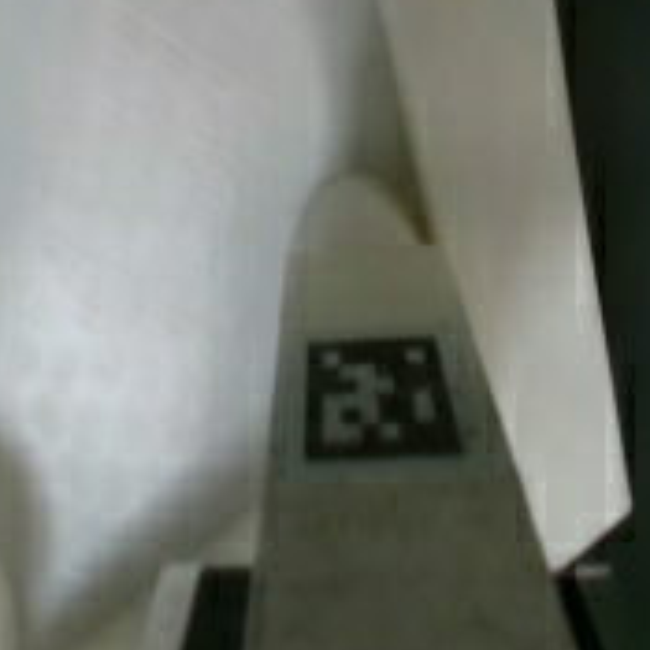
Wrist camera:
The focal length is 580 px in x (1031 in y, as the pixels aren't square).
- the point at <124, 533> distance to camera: 15.1 centimetres
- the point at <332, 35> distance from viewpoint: 12.7 centimetres
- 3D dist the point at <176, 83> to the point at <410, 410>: 7.9 centimetres
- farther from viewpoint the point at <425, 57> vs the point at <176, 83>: the point at <176, 83>
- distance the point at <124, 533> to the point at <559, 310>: 10.8 centimetres
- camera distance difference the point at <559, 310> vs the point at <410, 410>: 4.4 centimetres
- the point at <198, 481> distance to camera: 14.9 centimetres
